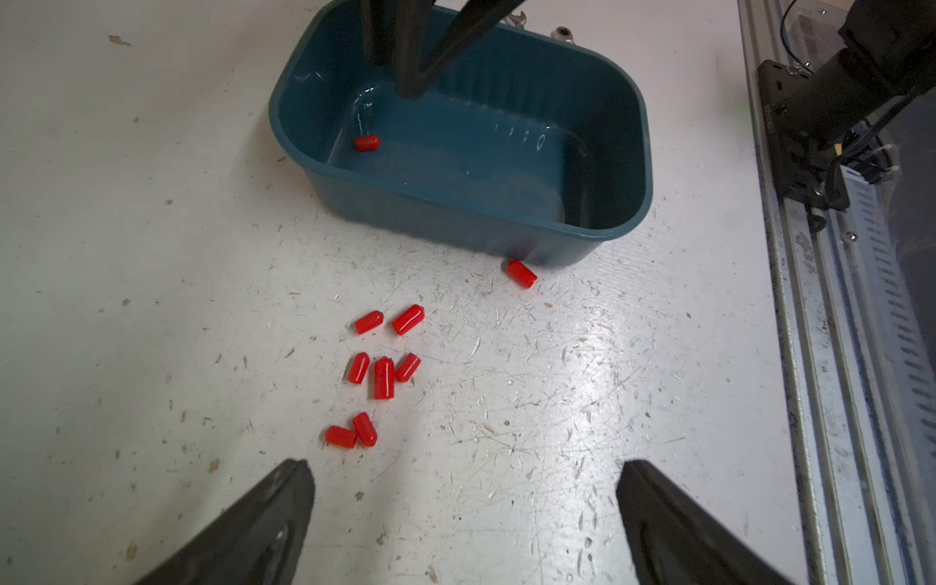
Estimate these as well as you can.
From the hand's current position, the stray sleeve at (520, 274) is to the right.
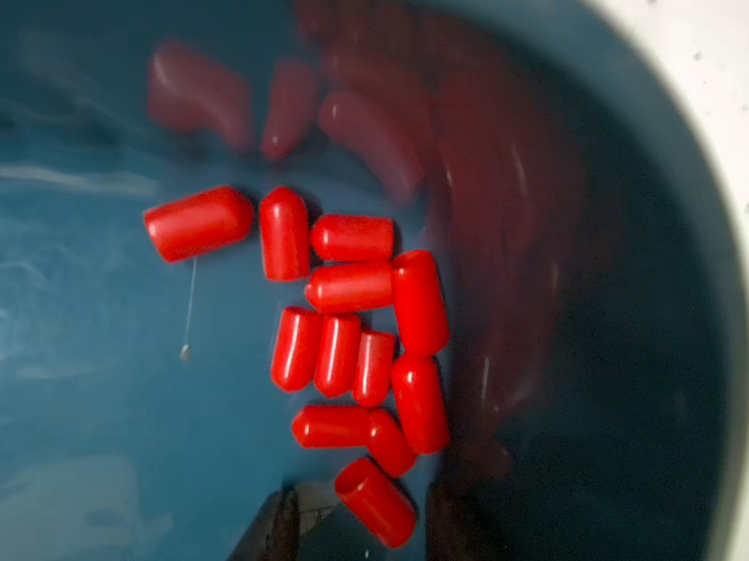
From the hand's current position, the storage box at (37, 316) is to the left.
